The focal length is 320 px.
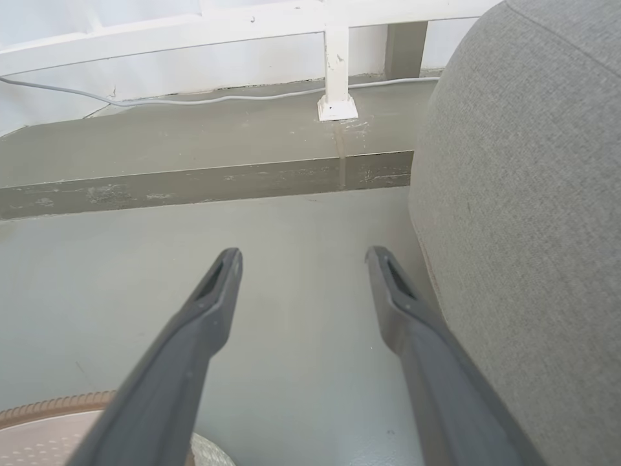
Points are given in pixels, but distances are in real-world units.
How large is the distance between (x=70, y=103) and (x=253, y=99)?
0.45 meters

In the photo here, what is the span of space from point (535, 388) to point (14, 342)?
1.961ft

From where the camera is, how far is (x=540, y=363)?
0.16 meters

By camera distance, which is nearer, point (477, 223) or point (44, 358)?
point (477, 223)

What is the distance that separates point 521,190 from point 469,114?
0.270 ft

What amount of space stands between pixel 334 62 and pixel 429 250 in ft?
1.26

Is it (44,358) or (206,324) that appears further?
(44,358)

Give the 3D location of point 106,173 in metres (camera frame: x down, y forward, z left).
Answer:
(-0.105, 0.537, 0.360)

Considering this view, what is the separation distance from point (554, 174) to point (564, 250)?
0.04 m

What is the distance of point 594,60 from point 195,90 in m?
0.81

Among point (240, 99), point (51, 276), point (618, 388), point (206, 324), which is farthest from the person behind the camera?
point (240, 99)

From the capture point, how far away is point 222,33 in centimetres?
48.7

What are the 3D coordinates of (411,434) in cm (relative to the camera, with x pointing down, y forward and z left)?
(20.3, 32.3, -10.1)

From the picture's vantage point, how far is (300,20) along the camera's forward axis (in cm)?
48.5

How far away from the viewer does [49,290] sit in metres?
0.47

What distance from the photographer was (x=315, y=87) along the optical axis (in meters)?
0.70

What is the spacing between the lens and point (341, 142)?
0.55 metres

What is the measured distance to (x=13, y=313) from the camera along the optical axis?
44.7 centimetres

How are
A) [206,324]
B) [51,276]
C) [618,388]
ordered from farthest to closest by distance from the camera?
[51,276]
[618,388]
[206,324]

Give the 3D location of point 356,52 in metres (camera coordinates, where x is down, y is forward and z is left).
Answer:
(-0.425, 0.750, -0.107)

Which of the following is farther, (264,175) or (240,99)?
(240,99)

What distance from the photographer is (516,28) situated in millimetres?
209

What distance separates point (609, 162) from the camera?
13.7 cm
